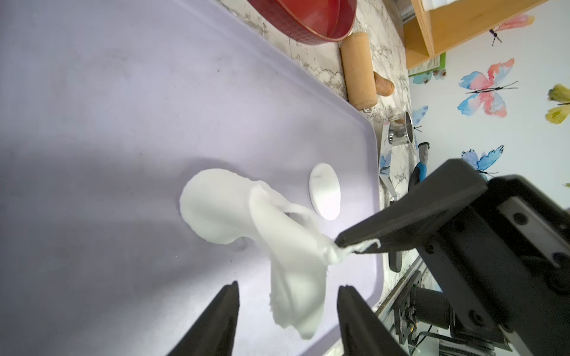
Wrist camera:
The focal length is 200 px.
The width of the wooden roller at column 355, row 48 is 1.6 inches.
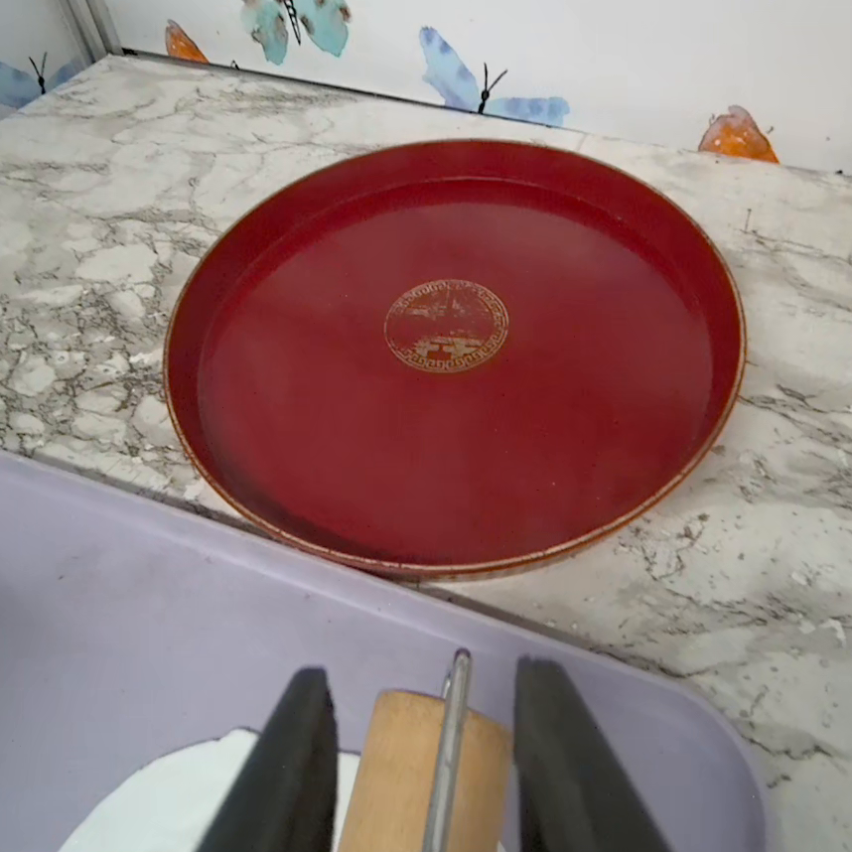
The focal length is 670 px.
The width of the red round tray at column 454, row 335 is 11.5 inches.
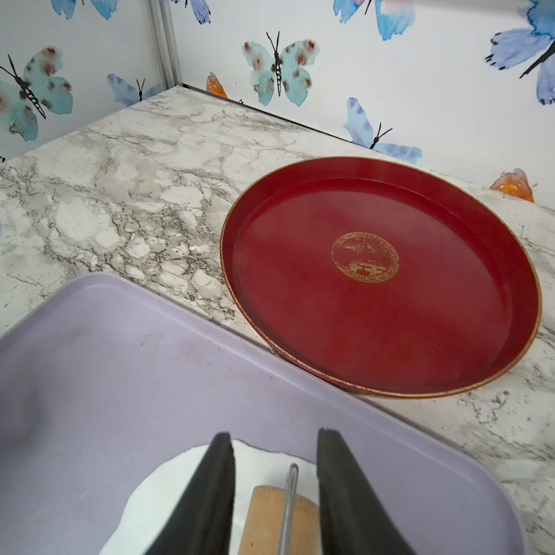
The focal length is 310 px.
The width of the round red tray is 11.2 inches.
